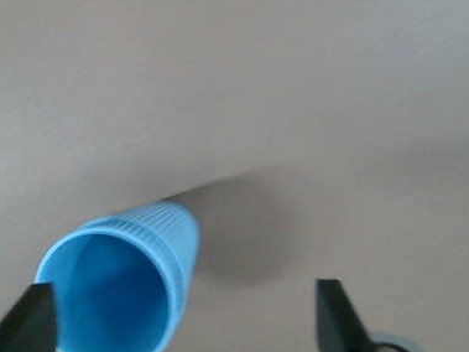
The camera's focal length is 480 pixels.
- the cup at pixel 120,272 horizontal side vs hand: left
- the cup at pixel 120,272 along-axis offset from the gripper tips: 17.2cm
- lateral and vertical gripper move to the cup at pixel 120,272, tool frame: left: 5.8cm; down: 7.0cm
